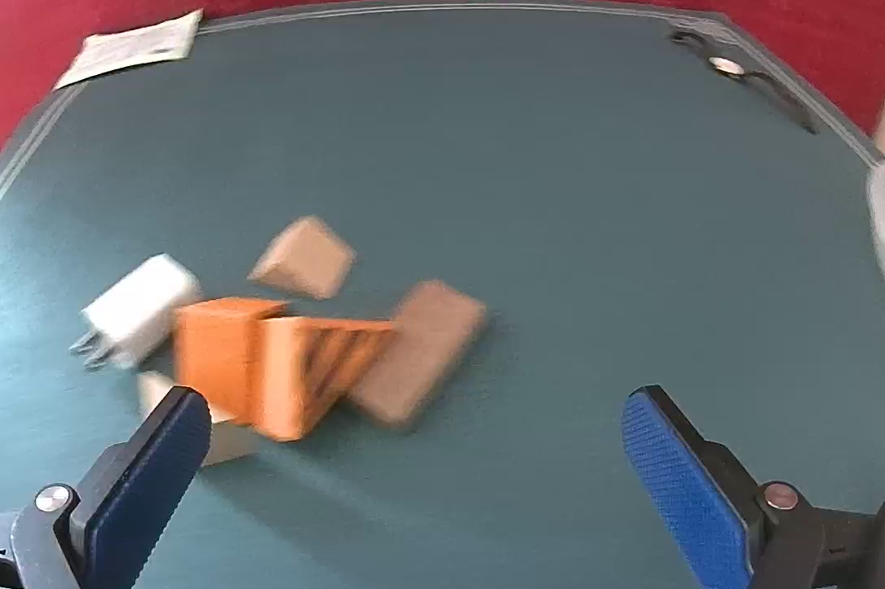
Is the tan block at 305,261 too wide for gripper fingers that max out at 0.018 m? Yes.
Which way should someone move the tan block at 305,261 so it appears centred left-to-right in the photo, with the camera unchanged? right
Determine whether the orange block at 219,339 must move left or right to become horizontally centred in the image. right
